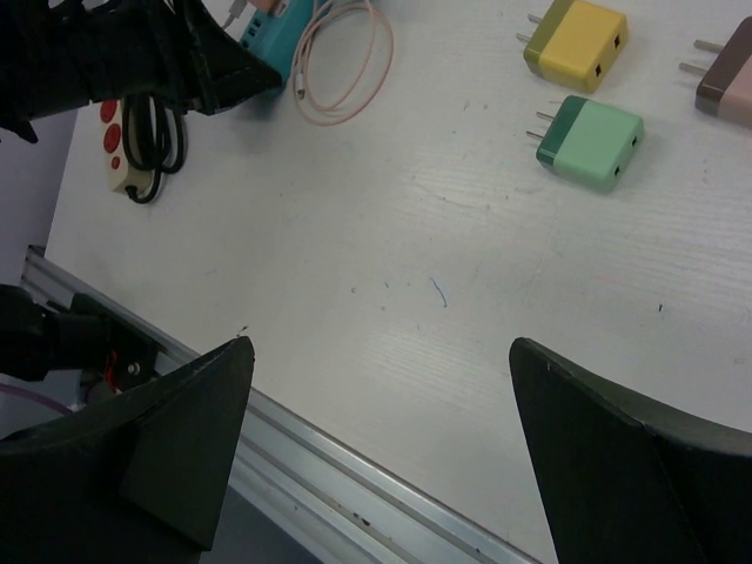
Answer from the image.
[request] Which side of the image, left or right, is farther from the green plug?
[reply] left
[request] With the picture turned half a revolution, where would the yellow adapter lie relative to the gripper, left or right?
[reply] left
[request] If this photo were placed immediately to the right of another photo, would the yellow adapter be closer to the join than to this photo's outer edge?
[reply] no
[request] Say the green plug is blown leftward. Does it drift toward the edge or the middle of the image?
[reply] the middle
